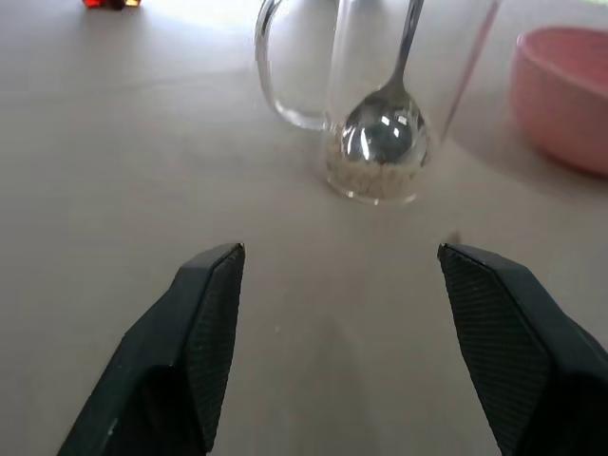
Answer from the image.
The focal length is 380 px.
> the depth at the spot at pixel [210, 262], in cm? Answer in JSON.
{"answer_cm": 8.1}
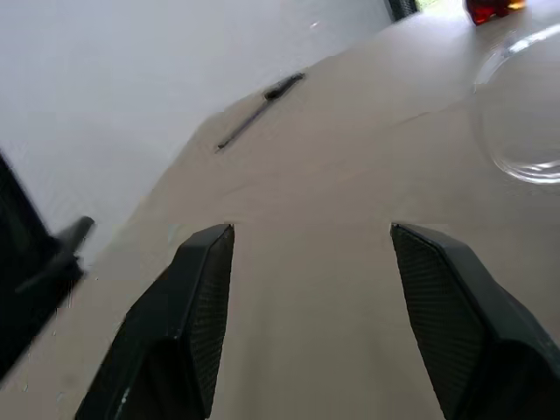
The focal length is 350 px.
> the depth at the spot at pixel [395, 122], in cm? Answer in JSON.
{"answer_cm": 31.0}
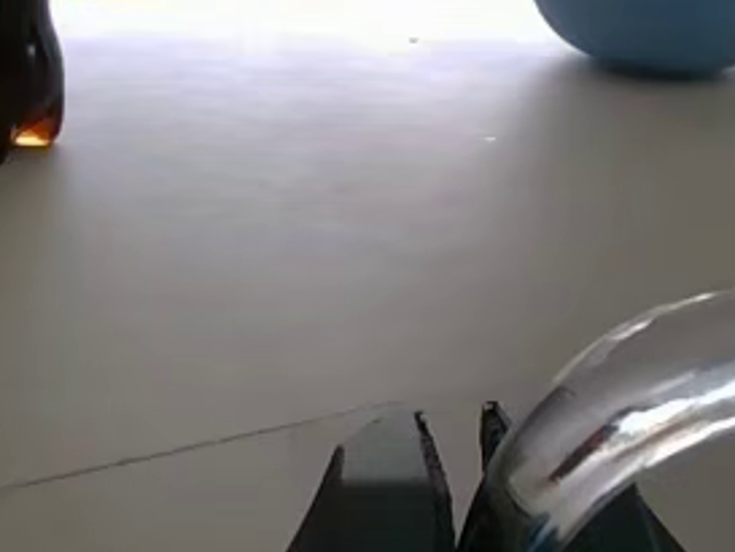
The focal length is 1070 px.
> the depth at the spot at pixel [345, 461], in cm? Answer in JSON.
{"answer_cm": 8.1}
